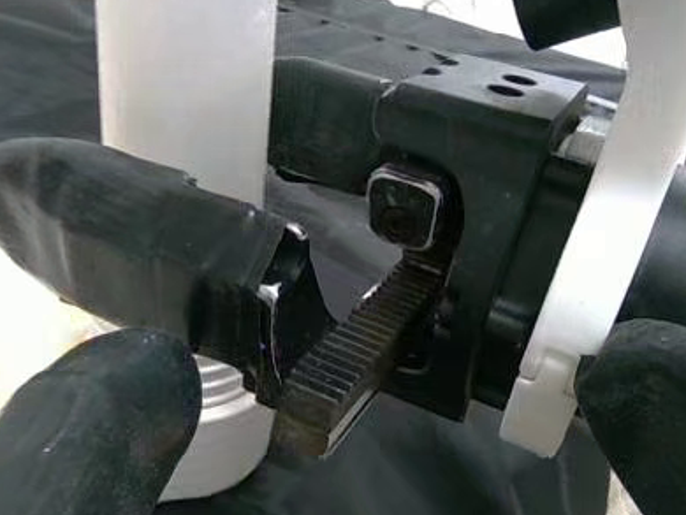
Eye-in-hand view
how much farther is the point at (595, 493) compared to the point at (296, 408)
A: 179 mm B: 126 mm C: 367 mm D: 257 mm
B
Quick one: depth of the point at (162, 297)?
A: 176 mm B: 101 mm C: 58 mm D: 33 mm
B
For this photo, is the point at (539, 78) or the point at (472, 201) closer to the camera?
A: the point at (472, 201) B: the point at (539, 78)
A
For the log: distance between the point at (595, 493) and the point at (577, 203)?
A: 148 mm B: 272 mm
A
